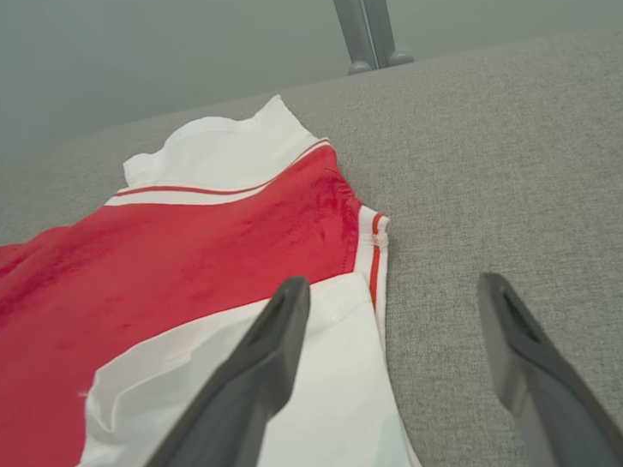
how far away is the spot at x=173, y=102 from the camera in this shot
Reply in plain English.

About 74.0 centimeters from the camera.

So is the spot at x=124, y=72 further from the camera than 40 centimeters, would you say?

Yes.

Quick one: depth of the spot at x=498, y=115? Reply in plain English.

The camera is 25.7 centimeters from the spot at x=498, y=115.

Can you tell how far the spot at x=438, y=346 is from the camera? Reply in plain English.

Its depth is about 16.8 centimeters.

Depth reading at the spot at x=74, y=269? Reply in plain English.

Close to 27.2 centimeters.

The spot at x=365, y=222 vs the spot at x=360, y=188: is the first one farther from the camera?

No.

